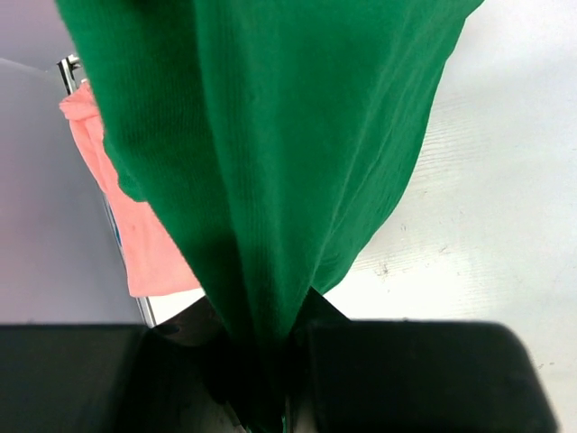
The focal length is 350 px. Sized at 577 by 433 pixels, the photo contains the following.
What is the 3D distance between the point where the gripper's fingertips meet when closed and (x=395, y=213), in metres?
0.235

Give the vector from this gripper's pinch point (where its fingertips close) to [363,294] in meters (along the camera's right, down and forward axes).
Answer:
(0.090, 0.060, 0.225)

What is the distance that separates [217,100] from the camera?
0.064 meters

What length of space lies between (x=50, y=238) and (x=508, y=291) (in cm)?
48.3

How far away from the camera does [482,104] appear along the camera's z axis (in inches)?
12.37

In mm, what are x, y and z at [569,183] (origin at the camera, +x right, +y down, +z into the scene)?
(253, -34, 309)

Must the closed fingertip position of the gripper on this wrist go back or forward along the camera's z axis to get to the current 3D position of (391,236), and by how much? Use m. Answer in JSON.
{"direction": "forward", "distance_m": 0.206}

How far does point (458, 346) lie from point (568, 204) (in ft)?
1.207

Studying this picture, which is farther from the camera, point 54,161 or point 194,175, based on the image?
point 54,161

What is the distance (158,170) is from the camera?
6.7 centimetres

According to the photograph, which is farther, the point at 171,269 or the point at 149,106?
the point at 171,269

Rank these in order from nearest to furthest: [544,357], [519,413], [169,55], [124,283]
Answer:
[519,413] → [169,55] → [544,357] → [124,283]

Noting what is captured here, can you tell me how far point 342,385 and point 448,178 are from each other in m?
0.341

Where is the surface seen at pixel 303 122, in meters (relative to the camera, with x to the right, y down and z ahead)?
(0.005, -0.025, 0.087)

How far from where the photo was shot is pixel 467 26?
304 millimetres

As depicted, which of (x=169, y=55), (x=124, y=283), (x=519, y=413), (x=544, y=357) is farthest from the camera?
(x=124, y=283)

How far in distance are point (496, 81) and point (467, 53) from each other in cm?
3.6

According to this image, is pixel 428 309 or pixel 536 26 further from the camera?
pixel 428 309

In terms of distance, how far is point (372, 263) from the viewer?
1.201ft

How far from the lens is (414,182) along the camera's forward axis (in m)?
0.341

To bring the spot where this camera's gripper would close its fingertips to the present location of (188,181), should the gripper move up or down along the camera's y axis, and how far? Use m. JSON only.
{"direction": "up", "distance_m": 0.025}

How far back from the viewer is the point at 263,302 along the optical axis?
0.241 feet

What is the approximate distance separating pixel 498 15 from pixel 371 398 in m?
0.373

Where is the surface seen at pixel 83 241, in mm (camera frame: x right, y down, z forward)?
(-247, 23, 429)

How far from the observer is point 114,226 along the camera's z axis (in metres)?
0.447

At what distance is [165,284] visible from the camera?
363mm

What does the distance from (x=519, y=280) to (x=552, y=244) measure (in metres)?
0.043
